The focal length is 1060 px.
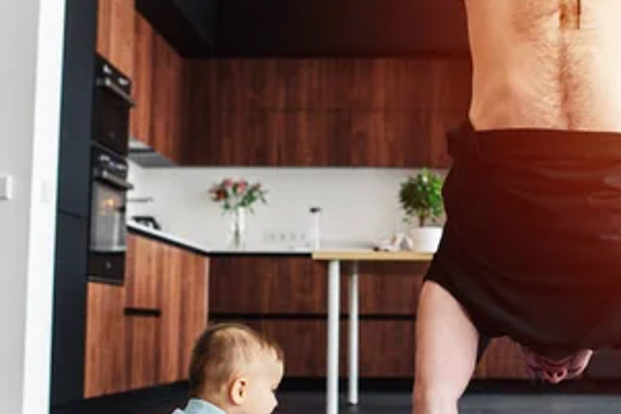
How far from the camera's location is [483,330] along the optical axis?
1834mm

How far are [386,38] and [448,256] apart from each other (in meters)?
6.29

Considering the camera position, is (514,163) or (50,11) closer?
(514,163)

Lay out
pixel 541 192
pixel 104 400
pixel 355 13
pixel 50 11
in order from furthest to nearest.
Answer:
1. pixel 355 13
2. pixel 104 400
3. pixel 50 11
4. pixel 541 192

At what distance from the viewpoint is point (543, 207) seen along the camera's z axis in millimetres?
1718

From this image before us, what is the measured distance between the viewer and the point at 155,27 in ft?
24.6

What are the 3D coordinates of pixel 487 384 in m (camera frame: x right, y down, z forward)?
(1.29, 1.29, 7.62)

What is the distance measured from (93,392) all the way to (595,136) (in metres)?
3.74

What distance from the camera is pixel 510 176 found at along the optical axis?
173cm

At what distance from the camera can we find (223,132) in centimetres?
818

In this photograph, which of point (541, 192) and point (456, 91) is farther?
point (456, 91)

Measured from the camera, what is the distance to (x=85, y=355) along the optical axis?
486 cm

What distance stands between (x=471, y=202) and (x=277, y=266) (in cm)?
603

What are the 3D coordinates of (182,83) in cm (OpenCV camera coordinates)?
(-96, -94, 815)

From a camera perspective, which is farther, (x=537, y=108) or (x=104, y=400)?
(x=104, y=400)

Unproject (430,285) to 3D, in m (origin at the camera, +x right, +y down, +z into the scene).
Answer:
(0.21, 0.14, 1.86)

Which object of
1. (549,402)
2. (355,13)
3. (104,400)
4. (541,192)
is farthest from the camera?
(355,13)

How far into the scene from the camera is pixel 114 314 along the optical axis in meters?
5.32

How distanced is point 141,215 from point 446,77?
261cm

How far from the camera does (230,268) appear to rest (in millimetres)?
7812

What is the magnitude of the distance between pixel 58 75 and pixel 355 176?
4272mm

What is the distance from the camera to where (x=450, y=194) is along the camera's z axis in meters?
1.84

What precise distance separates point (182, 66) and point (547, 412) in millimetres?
3994
